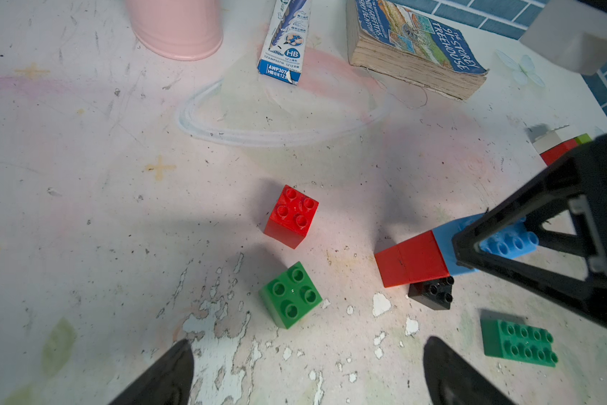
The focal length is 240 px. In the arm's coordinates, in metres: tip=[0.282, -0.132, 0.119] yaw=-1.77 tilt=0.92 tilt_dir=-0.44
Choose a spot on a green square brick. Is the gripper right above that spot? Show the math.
Green square brick: pixel (290, 295)
Going straight down, the gripper lands at: (265, 329)
Gap right in the picture ~ 0.010 m
Gap up in the picture ~ 0.021 m
Picture right, in the arm's axes = (cos(yaw), sin(yaw)) = (cos(-1.77), sin(-1.77)) = (-0.198, -0.980)
Picture up, in the arm's axes = (-sin(yaw), cos(yaw)) = (0.980, -0.198)
Move = gap right * picture right + gap up * picture up = 0.010 * (-0.198, -0.980) + 0.021 * (0.980, -0.198) = (0.019, -0.014) m
Goal = tip + move = (0.282, -0.132) + (0.019, -0.014) = (0.301, -0.146) m
Distance to move = sqrt(0.019**2 + (-0.014)**2) = 0.024 m
Lined up (within 0.02 m)? 0.024 >= 0.02, so no
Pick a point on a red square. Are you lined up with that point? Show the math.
Red square: pixel (290, 219)
Going straight down, the gripper lands at: (265, 329)
Gap right in the picture ~ 0.008 m
Gap up in the picture ~ 0.075 m
Picture right, in the arm's axes = (cos(yaw), sin(yaw)) = (cos(-1.77), sin(-1.77)) = (-0.198, -0.980)
Picture up, in the arm's axes = (-sin(yaw), cos(yaw)) = (0.980, -0.198)
Move = gap right * picture right + gap up * picture up = 0.008 * (-0.198, -0.980) + 0.075 * (0.980, -0.198) = (0.072, -0.023) m
Goal = tip + move = (0.282, -0.132) + (0.072, -0.023) = (0.354, -0.155) m
Distance to move = sqrt(0.072**2 + (-0.023)**2) = 0.076 m
Lined up (within 0.02 m)? 0.076 >= 0.02, so no
